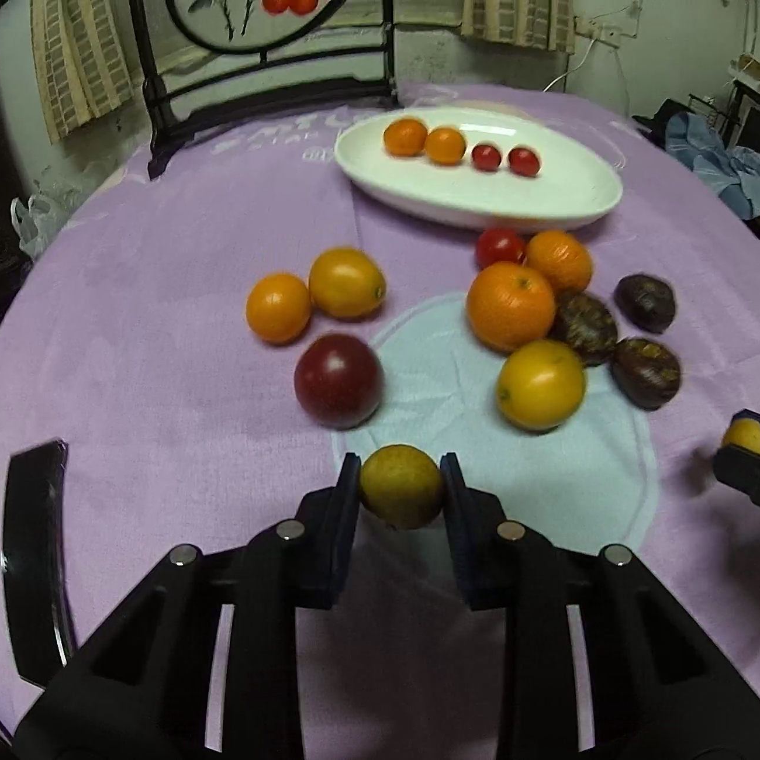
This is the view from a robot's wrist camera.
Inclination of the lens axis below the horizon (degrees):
58
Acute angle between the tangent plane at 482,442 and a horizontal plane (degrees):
0
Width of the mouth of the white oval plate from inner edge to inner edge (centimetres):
24.0
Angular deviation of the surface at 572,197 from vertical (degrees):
80
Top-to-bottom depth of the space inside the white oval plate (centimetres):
3.1
